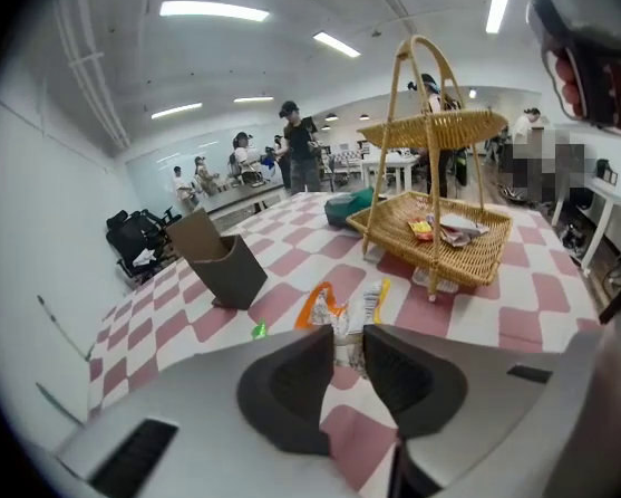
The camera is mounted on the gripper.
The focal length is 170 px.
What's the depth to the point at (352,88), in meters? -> 3.161 meters
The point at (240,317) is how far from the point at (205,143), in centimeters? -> 559.3 centimeters
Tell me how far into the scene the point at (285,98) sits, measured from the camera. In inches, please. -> 163.7 inches
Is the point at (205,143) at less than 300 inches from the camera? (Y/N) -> Y
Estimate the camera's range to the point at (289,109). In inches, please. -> 55.9 inches
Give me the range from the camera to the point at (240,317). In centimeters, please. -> 25.9 centimeters
